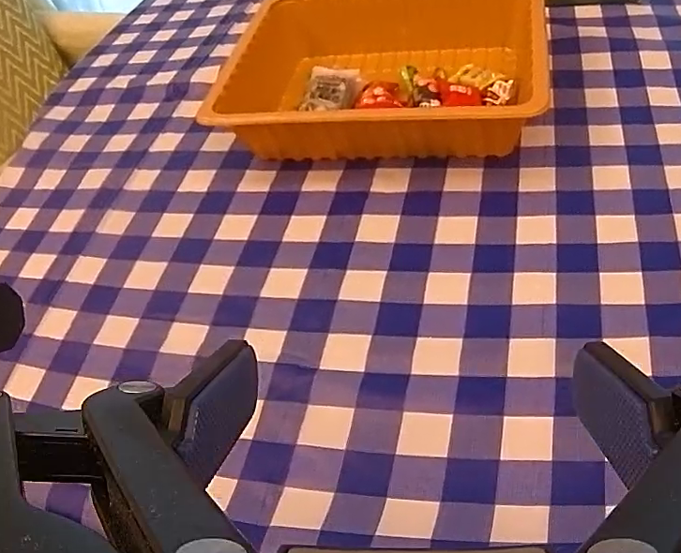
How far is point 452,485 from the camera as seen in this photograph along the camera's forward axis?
35.7cm

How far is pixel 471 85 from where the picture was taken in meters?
0.553

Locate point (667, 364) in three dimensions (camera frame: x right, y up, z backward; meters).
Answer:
(0.187, -0.055, -0.374)

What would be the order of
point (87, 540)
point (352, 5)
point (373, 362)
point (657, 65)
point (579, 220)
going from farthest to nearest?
point (352, 5)
point (657, 65)
point (579, 220)
point (373, 362)
point (87, 540)

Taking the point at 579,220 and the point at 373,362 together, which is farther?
the point at 579,220

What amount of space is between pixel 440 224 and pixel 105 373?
25.8 cm

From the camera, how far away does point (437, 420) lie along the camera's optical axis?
0.387 meters

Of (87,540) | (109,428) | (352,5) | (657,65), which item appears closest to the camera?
(87,540)

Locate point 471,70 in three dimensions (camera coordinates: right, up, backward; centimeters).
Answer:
(11.7, 18.5, -60.8)

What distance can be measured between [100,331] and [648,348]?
36.7cm

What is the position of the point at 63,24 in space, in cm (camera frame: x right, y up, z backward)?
(-64.4, 54.8, -143.5)

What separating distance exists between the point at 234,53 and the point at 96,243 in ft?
0.675

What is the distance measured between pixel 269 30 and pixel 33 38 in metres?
0.998

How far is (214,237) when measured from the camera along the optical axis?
0.535m

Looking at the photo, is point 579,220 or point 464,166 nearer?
point 579,220

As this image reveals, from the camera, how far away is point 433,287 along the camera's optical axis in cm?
45.8

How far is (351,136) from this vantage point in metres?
0.539

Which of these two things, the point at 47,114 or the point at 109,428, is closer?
the point at 109,428

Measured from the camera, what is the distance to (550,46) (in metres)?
0.629

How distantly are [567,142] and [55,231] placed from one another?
0.437 meters

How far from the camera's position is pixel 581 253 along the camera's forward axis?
0.450 meters

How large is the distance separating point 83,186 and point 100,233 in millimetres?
79

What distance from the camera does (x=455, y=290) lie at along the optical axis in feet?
1.485
